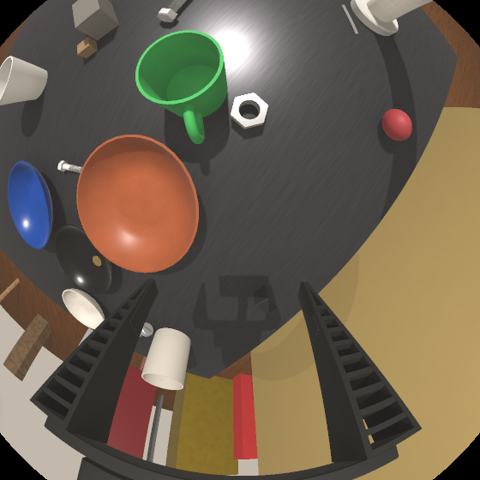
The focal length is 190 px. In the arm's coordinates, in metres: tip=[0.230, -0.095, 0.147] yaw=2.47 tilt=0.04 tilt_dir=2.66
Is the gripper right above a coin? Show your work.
Coin: pixel (97, 261)
Where the gripper would land: (230, 211)
Error right in the image ≈ -0.247 m
Error up in the image ≈ -0.079 m
Image right, in the arm's axes = (cos(yaw), sin(yaw)) = (cos(2.47), sin(2.47)) = (-0.783, 0.622)
Image up, in the arm's axes = (-sin(yaw), cos(yaw)) = (-0.622, -0.783)
Move = error right · image right + error up · image up = -0.247 · (-0.783, 0.622) + (-0.079) · (-0.622, -0.783) = (0.243, -0.092) m
Target = tip + move = (0.230, -0.095) + (0.243, -0.092) = (0.473, -0.187) m
Length of the move = √(0.243² + (-0.092)²) = 0.260 m
Lined up (within 0.02 m)? 0.260 ≥ 0.02, so no
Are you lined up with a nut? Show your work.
Nut: pixel (250, 101)
Where the gripper would land: (230, 211)
Error right in the image ≈ 0.024 m
Error up in the image ≈ 0.142 m
Image right, in the arm's axes = (cos(yaw), sin(yaw)) = (cos(2.47), sin(2.47)) = (-0.783, 0.622)
Image up, in the arm's axes = (-sin(yaw), cos(yaw)) = (-0.622, -0.783)
Move = error right · image right + error up · image up = 0.024 · (-0.783, 0.622) + 0.142 · (-0.622, -0.783) = (-0.107, -0.096) m
Target = tip + move = (0.230, -0.095) + (-0.107, -0.096) = (0.123, -0.191) m
Length of the move = √((-0.107)² + (-0.096)²) = 0.144 m
Lined up (within 0.02 m)? 0.144 ≥ 0.02, so no
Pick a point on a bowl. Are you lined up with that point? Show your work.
Bowl: pixel (137, 203)
Where the gripper would land: (230, 211)
Error right in the image ≈ -0.132 m
Error up in the image ≈ 0.019 m
Image right, in the arm's axes = (cos(yaw), sin(yaw)) = (cos(2.47), sin(2.47)) = (-0.783, 0.622)
Image up, in the arm's axes = (-sin(yaw), cos(yaw)) = (-0.622, -0.783)
Move = error right · image right + error up · image up = -0.132 · (-0.783, 0.622) + 0.019 · (-0.622, -0.783) = (0.092, -0.097) m
Target = tip + move = (0.230, -0.095) + (0.092, -0.097) = (0.322, -0.192) m
Length of the move = √(0.092² + (-0.097)²) = 0.134 m
Lined up (within 0.02 m)? 0.134 ≥ 0.02, so no
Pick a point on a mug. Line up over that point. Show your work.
Mug: pixel (184, 76)
Where the gripper would land: (230, 211)
Error right in the image ≈ -0.056 m
Error up in the image ≈ 0.184 m
Image right, in the arm's axes = (cos(yaw), sin(yaw)) = (cos(2.47), sin(2.47)) = (-0.783, 0.622)
Image up, in the arm's axes = (-sin(yaw), cos(yaw)) = (-0.622, -0.783)
Move = error right · image right + error up · image up = -0.056 · (-0.783, 0.622) + 0.184 · (-0.622, -0.783) = (-0.071, -0.179) m
Target = tip + move = (0.230, -0.095) + (-0.071, -0.179) = (0.159, -0.274) m
Length of the move = √((-0.071)² + (-0.179)²) = 0.193 m
Already lined up (within 0.02 m)? 0.193 ≥ 0.02, so no
